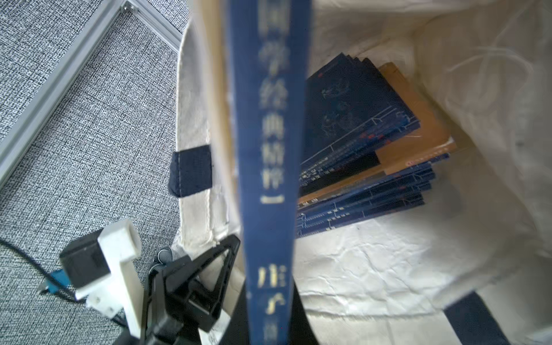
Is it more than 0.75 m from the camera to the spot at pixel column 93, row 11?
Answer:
no
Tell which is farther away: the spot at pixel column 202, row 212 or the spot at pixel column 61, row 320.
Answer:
I'd go with the spot at pixel column 61, row 320.
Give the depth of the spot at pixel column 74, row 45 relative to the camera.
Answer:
It's 0.438 m away.
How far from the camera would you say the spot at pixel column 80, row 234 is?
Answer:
0.479 m.
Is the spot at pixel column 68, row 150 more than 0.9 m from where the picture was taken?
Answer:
no
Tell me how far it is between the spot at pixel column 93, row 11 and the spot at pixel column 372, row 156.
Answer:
They're about 0.681 m apart.
